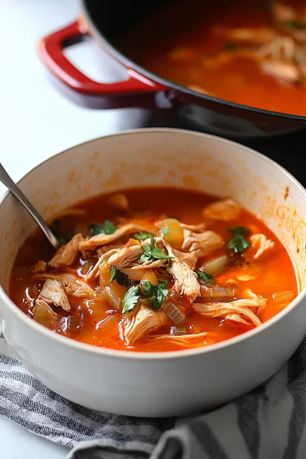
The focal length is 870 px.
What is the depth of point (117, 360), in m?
0.388
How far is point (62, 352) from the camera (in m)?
0.397
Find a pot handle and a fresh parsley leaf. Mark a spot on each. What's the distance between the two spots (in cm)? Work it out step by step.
Pot handle: pixel (77, 77), depth ≈ 53.5 cm
Fresh parsley leaf: pixel (160, 294), depth ≈ 45.1 cm
Difference in the image plane ≈ 13.6 cm
Depth difference = 53.5 - 45.1 = 8.4 cm
Distance = √(difference in the image plane² + depth difference²) = √(13.6² + 8.4²) = 16.0 cm
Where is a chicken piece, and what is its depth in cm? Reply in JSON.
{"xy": [110, 236], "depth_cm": 49.3}
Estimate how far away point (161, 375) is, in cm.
39.4
